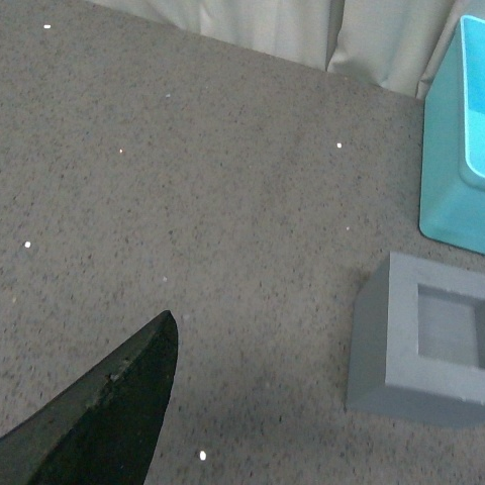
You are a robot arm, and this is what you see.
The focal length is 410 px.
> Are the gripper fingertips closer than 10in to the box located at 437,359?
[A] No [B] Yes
B
